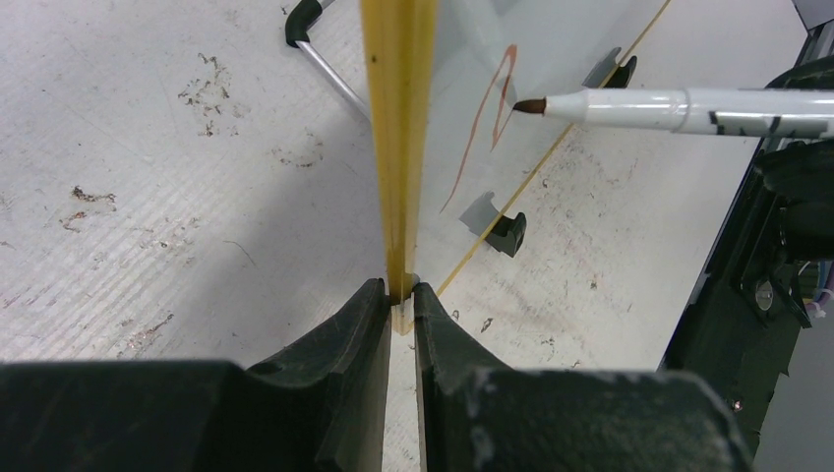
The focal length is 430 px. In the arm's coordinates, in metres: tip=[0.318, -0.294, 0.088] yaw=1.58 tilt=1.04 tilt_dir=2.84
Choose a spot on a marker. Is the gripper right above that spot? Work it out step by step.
Marker: pixel (780, 113)
Spot straight below the gripper: (336, 284)
Gap right in the picture ≈ 0.042 m
Gap up in the picture ≈ 0.039 m
Picture right, in the arm's axes = (cos(yaw), sin(yaw)) = (cos(1.58), sin(1.58)) = (-0.009, 1.000)
Picture up, in the arm's axes = (-sin(yaw), cos(yaw)) = (-1.000, -0.009)
Move = gap right × picture right + gap up × picture up = 0.042 × (-0.009, 1.000) + 0.039 × (-1.000, -0.009) = (-0.039, 0.042) m
New position = tip + move = (0.318, -0.294) + (-0.039, 0.042) = (0.279, -0.252) m
Length of the move = √((-0.039)² + 0.042²) = 0.057 m
Lined up (within 0.02 m)? 0.057 ≥ 0.02, so no
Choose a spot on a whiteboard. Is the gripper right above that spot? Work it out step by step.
Whiteboard: pixel (519, 48)
Spot straight below the gripper: (336, 284)
Gap right in the picture ≈ 0.119 m
Gap up in the picture ≈ 0.155 m
Picture right, in the arm's axes = (cos(yaw), sin(yaw)) = (cos(1.58), sin(1.58)) = (-0.009, 1.000)
Picture up, in the arm's axes = (-sin(yaw), cos(yaw)) = (-1.000, -0.009)
Move = gap right × picture right + gap up × picture up = 0.119 × (-0.009, 1.000) + 0.155 × (-1.000, -0.009) = (-0.156, 0.118) m
New position = tip + move = (0.318, -0.294) + (-0.156, 0.118) = (0.162, -0.176) m
Length of the move = √((-0.156)² + 0.118²) = 0.196 m
Lined up (within 0.02 m)? 0.196 ≥ 0.02, so no
